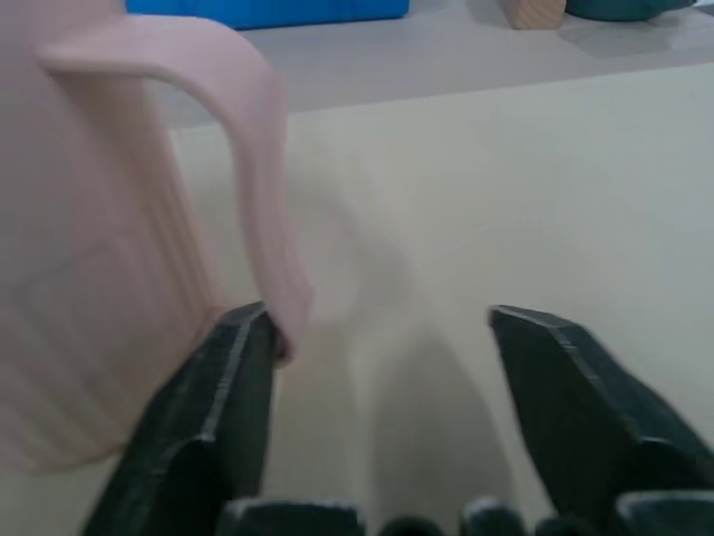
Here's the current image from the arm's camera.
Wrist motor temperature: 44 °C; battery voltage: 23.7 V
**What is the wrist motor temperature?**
44 °C

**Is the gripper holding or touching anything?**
Its left finger looks to be at the pink handle, perhaps touching it, but nothing is gripped between the fingers.

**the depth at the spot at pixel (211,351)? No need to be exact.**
~7 centimetres.

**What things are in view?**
A pale pink container with a handle, two dark gripper fingers, a blue object, a wooden piece and a dark green object on a light surface.

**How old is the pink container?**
Can't tell from the photo.

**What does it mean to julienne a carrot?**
Cut it into thin matchsticks.

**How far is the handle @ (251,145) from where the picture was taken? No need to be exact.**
~7 centimetres.

